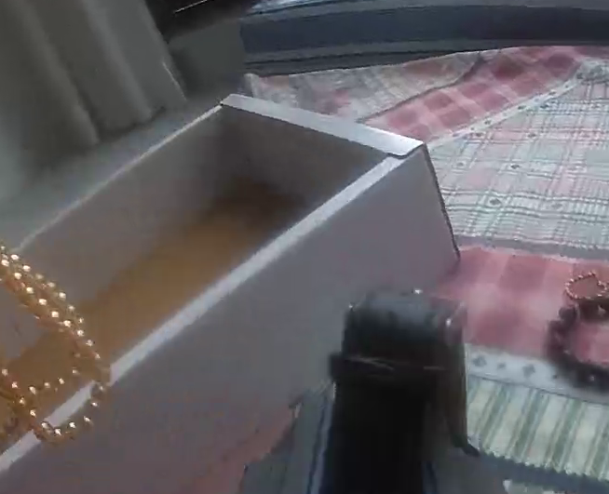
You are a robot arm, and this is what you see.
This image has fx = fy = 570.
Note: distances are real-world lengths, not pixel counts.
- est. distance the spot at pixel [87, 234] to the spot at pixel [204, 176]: 5.4 inches
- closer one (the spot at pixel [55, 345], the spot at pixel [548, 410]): the spot at pixel [548, 410]
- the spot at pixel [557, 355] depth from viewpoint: 11.7 inches
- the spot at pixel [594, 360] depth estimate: 11.1 inches
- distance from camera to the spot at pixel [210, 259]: 20.9 inches
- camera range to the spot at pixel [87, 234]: 21.6 inches
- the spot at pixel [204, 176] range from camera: 23.3 inches
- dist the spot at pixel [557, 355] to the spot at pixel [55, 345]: 18.0 inches
